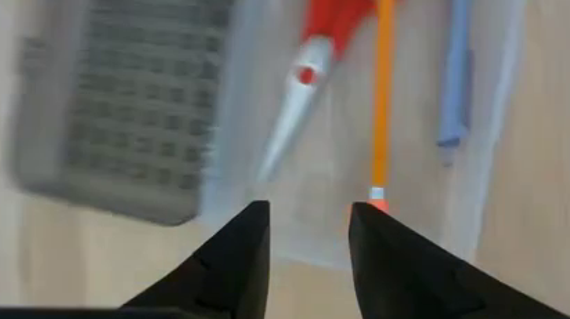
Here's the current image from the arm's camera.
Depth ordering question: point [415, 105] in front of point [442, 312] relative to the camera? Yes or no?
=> no
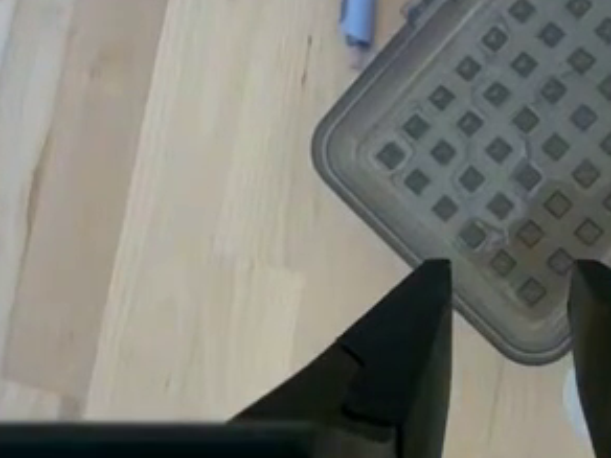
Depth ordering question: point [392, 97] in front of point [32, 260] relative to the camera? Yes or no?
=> yes
